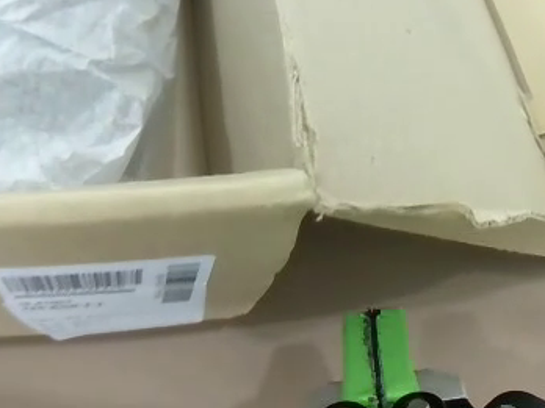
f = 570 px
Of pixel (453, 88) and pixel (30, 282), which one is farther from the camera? pixel (453, 88)
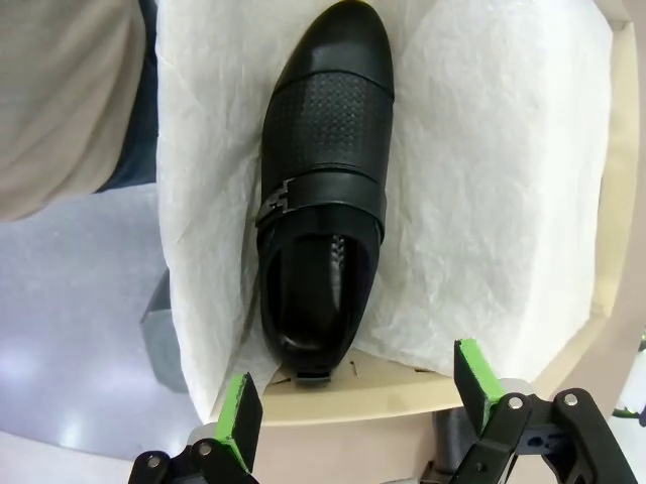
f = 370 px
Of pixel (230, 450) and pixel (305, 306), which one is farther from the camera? pixel (305, 306)
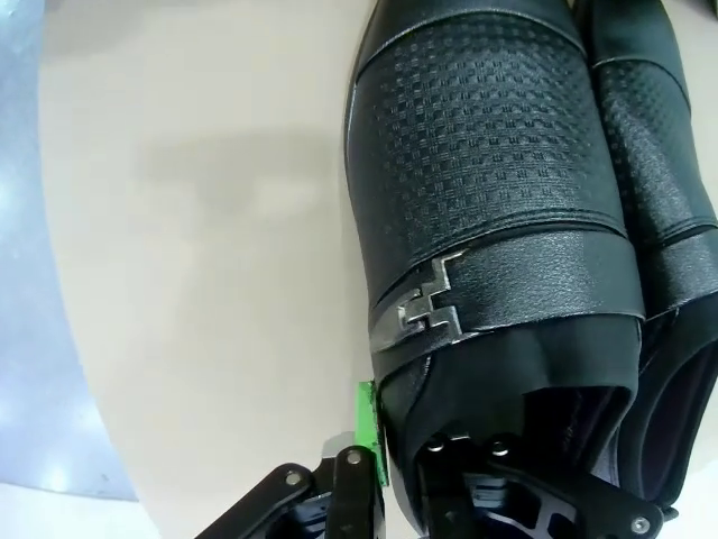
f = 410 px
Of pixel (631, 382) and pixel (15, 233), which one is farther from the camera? pixel (15, 233)
